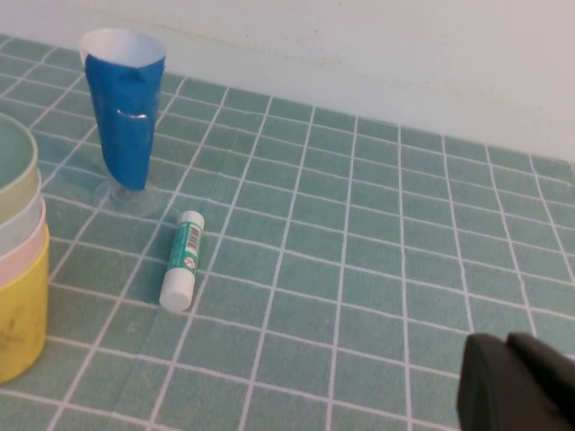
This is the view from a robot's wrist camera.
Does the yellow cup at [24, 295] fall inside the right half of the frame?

no

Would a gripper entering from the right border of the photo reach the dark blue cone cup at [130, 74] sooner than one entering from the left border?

no

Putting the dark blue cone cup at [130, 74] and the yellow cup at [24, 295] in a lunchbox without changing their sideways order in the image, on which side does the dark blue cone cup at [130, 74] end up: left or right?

right

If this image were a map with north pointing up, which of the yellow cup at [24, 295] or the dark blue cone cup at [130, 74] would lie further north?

the dark blue cone cup

